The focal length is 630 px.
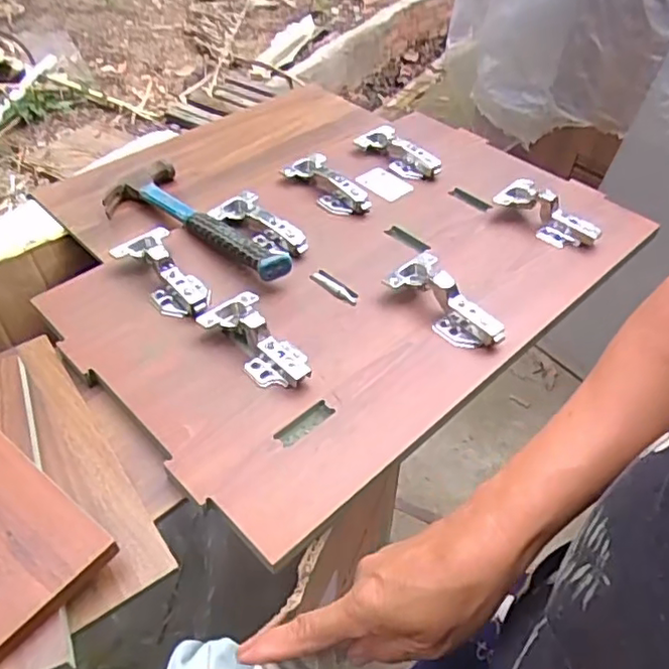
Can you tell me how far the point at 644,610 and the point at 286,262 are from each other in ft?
1.425

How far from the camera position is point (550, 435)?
1.203 feet

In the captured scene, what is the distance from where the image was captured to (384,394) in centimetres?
53.2

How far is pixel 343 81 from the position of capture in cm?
241.7

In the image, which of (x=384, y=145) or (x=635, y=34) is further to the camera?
(x=635, y=34)

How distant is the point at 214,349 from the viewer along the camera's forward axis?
55.9cm

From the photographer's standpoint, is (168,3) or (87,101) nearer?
(87,101)

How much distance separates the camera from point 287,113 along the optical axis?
0.870 metres

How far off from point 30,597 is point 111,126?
66.74 inches

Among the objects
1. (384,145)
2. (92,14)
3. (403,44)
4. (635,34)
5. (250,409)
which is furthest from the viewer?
(403,44)

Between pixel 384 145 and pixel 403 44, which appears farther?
pixel 403 44

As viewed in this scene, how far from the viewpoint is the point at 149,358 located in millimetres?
545

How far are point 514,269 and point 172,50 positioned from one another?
1.870m

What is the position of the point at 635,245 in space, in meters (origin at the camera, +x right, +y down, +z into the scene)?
(0.314, -0.093, 0.662)

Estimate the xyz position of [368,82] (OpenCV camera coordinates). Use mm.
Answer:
(134, -1005, 2525)

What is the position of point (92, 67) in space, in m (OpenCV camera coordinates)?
(-0.759, -0.838, 1.988)

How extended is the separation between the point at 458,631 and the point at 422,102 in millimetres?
2061

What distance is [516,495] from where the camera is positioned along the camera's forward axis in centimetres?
34.5

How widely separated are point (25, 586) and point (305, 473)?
197 millimetres

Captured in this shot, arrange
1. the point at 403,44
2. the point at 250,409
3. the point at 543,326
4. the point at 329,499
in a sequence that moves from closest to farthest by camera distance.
the point at 329,499 → the point at 250,409 → the point at 543,326 → the point at 403,44

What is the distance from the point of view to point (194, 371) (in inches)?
21.31

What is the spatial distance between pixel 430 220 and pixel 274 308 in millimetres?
215

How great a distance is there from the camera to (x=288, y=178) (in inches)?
28.65
